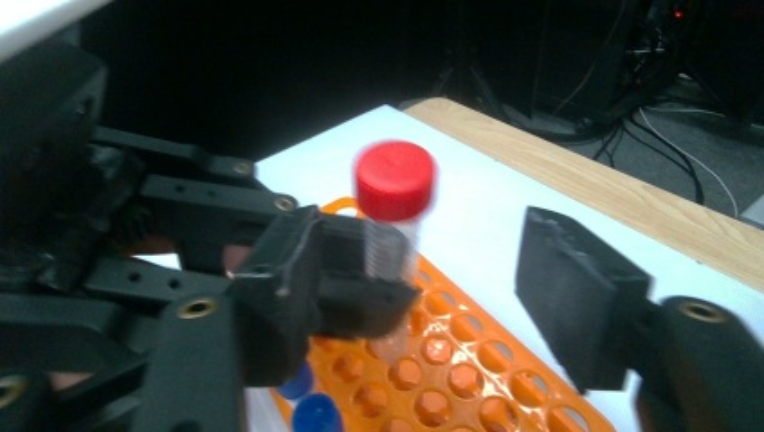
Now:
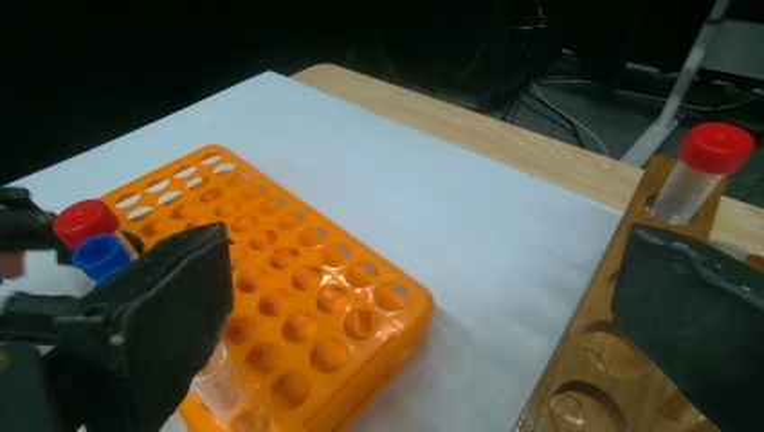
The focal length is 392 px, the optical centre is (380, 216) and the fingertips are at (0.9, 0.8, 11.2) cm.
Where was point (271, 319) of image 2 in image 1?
[430, 429]
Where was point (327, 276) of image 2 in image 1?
[488, 383]
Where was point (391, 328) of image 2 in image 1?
out of view
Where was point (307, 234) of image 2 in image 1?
[459, 323]
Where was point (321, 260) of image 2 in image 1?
[479, 360]
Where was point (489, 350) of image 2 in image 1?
out of view
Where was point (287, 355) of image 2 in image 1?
out of view
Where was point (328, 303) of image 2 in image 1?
[494, 421]
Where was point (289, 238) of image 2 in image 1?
[439, 324]
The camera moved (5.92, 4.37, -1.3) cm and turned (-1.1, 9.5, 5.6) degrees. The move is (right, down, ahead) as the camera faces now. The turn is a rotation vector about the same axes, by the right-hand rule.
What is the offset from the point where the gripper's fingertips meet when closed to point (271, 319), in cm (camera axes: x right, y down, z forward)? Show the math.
Match in image 1: (430, 429)
Lens distortion: small
Corrected for the turn = (430, 429) rotated by (1.1, -9.5, -5.6) degrees = (384, 414)
Shift in x = 384 − 271 = 113 px
Pixels from centre = 384 − 380 = 4 px
Depth = (focal length × move right − pixels from centre × move ahead) / shift = (392 × 5.92 − 4 × (-1.3)) / 113 = (2320.64 − (-5.2)) / 113 = 2325.84 / 113 = 20.6 cm
Right of the camera = (x − centre x) × depth / focal length = (271 − 380) × 20.6 / 392 = -5.7 cm
Down from the camera = (y − centre y) × depth / focal length = (319 − 216) × 20.6 / 392 = 5.4 cm
Offset = (right, down, depth) − fingertips = (-5.7, 5.4, 20.6) − (0.9, 0.8, 11.2) = (-6.6, 4.6, 9.4) cm
Between the fingers? no
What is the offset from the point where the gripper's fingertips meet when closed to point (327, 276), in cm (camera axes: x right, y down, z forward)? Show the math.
Match in image 1: (488, 383)
Lens distortion: small
Corrected for the turn = (488, 383) rotated by (1.1, -9.5, -5.6) degrees = (435, 361)
Shift in x = 435 − 327 = 108 px
Pixels from centre = 435 − 380 = 55 px
Depth = (focal length × move right − pixels from centre × move ahead) / shift = (392 × 5.92 − 55 × (-1.3)) / 108 = (2320.64 − (-71.5)) / 108 = 2392.14 / 108 = 22.1 cm
Right of the camera = (x − centre x) × depth / focal length = (327 − 380) × 22.1 / 392 = -3.0 cm
Down from the camera = (y − centre y) × depth / focal length = (276 − 216) × 22.1 / 392 = 3.4 cm
Offset = (right, down, depth) − fingertips = (-3.0, 3.4, 22.1) − (0.9, 0.8, 11.2) = (-3.9, 2.6, 10.9) cm
Between the fingers? no
